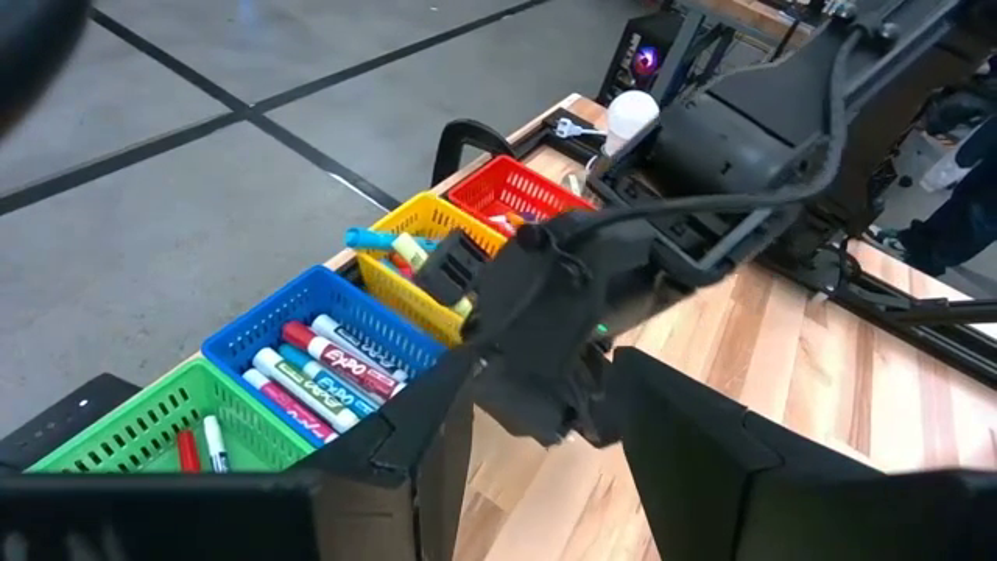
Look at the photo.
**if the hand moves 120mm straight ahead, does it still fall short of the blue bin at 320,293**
yes

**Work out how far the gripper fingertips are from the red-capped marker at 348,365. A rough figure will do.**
about 303mm

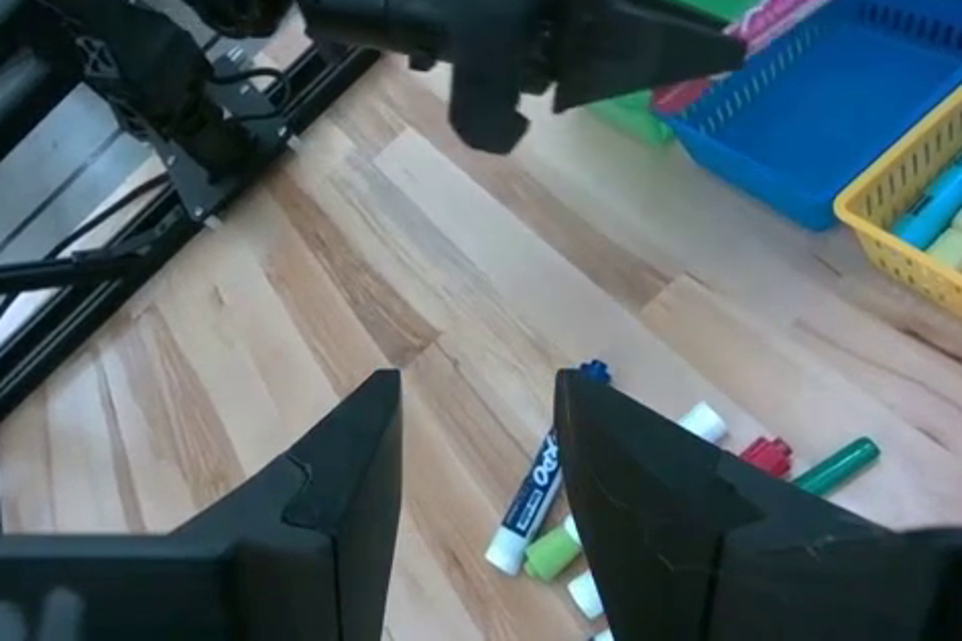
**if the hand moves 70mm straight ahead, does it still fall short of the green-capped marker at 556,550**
yes

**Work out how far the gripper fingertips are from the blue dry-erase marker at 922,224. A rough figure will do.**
about 298mm

